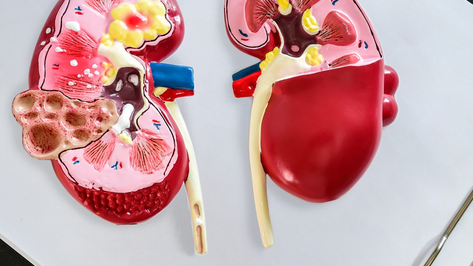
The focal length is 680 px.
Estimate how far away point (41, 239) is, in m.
0.317
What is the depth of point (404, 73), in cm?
32.9
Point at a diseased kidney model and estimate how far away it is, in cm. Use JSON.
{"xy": [307, 78], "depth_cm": 29.8}
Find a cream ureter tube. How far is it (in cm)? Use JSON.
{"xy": [257, 114], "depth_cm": 30.9}
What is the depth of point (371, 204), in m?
0.321
